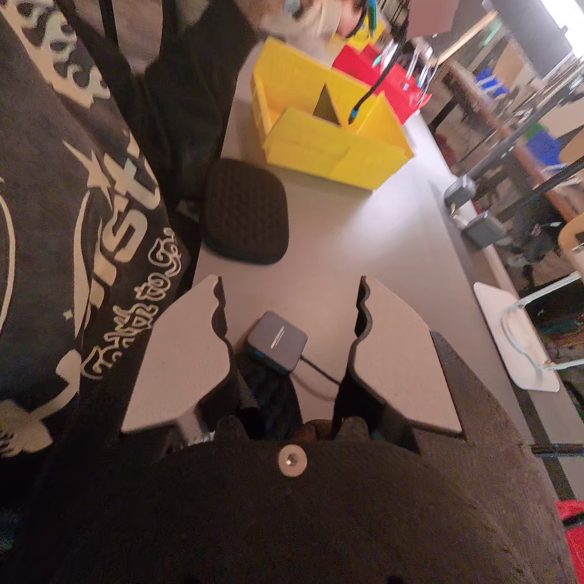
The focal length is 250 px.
[INFO] nearer item, the surface at [259, 374] vs the black printed shirt at [79, 221]: the black printed shirt at [79, 221]
[INFO] the thin black lead at [319, 370] z distance from camera: 29.7 cm
[INFO] the yellow bin at [331, 151] depth (from camera): 44.2 cm
